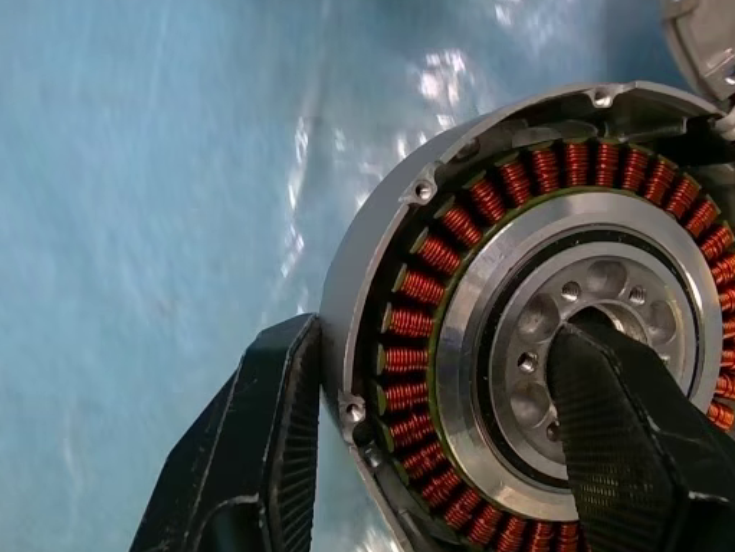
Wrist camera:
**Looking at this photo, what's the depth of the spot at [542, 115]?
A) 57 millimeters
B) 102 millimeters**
B) 102 millimeters

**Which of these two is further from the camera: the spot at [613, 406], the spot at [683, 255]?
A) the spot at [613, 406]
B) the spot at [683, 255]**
B) the spot at [683, 255]

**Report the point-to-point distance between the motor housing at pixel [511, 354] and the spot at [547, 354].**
6 millimeters

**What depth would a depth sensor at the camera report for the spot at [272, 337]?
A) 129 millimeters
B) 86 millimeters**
B) 86 millimeters

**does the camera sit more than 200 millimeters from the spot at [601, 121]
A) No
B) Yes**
A) No

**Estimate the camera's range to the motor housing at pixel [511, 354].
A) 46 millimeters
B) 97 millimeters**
B) 97 millimeters

